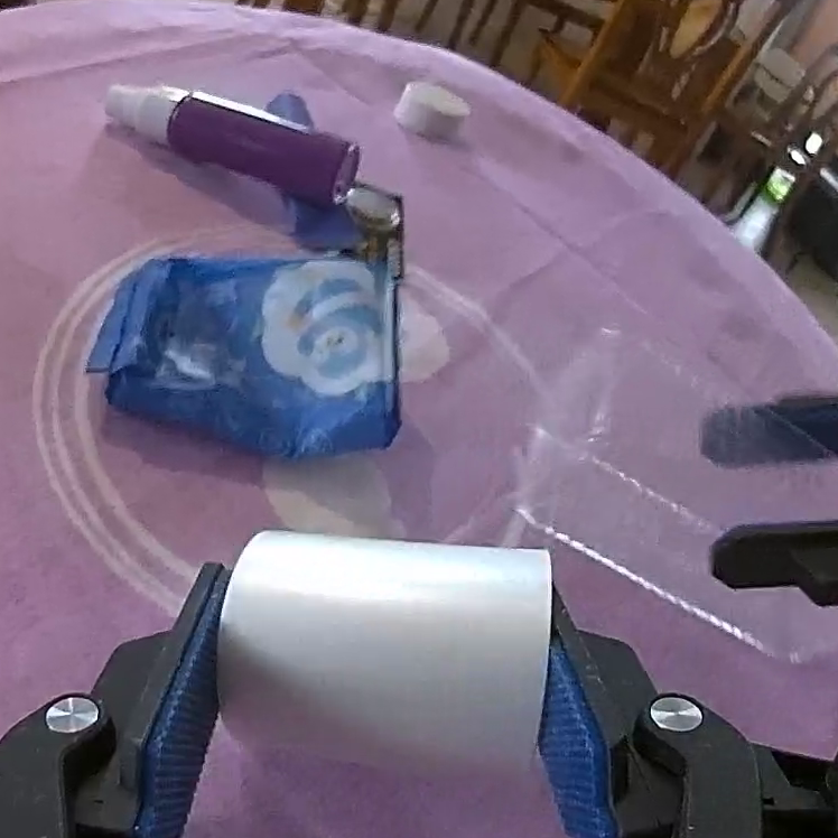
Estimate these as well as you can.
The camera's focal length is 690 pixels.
Query: With 12 o'clock as straight ahead, which is closer to the direction of the blue wrapper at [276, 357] for a viewer at the camera looking where it looks: 9 o'clock or 3 o'clock?
Result: 9 o'clock
Query: Of the two sideways gaps around the blue wrapper, is the gap to the left border the larger one?
Result: No
Query: Trimming the image upward from its lower edge, which of the blue wrapper or the purple tube is the last to be trimmed off?
Result: The purple tube
